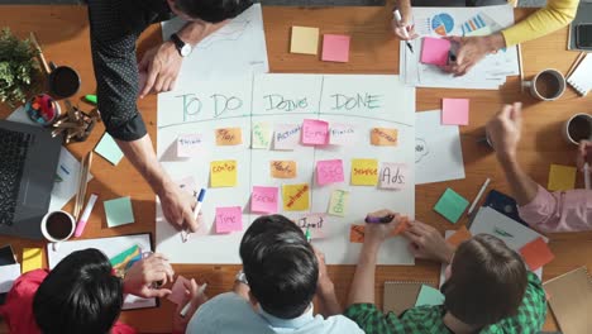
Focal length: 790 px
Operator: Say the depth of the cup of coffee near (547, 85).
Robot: ~2.24 m
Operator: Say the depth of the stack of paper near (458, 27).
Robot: ~2.27 m
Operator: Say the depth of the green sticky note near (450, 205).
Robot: ~2.22 m
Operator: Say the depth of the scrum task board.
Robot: ~2.23 m
